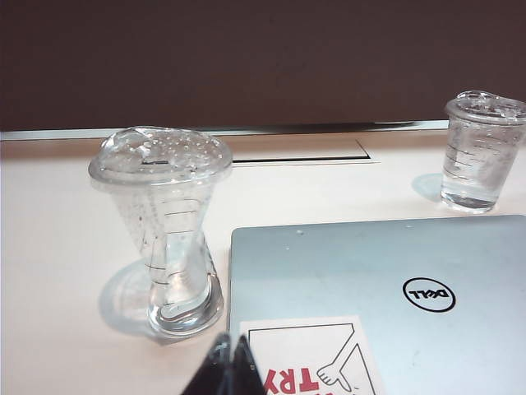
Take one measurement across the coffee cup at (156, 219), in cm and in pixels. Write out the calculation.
Real span ≈ 16.3 cm
Endpoints: (150, 325), (162, 127)
Apparent span = √((162 - 150)² + (325 - 127)²) = 198 px
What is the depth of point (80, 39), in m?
0.620
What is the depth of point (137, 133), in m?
0.259
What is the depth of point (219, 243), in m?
0.409
